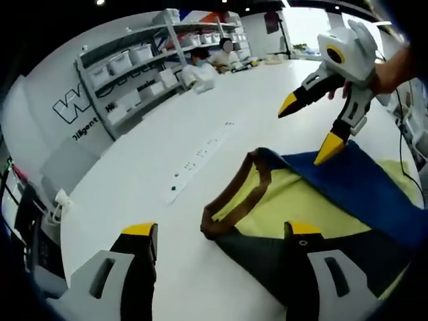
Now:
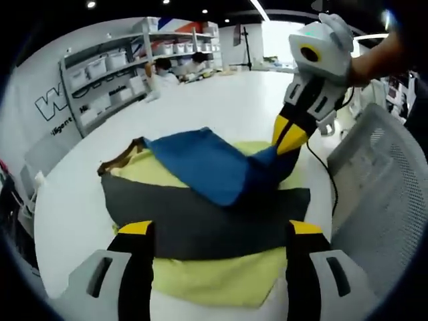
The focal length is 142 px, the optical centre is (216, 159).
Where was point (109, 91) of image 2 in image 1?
[137, 87]
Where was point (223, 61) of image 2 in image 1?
[250, 50]
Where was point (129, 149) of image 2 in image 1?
[244, 170]
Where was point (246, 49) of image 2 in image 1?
[282, 37]
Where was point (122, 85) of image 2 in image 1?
[151, 79]
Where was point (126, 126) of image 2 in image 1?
[189, 124]
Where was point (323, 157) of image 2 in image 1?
out of view
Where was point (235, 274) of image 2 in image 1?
out of view
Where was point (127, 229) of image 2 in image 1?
on the gripper
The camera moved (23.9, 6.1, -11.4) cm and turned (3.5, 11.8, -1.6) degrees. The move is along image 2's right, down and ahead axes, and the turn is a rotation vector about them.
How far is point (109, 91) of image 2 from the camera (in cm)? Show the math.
Same point in image 1: (137, 87)
Lens distortion: too large to triangulate
Depth: about 180.0 cm
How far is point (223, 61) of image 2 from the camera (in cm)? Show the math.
Same point in image 1: (250, 50)
Lens distortion: too large to triangulate
Depth: about 405.0 cm
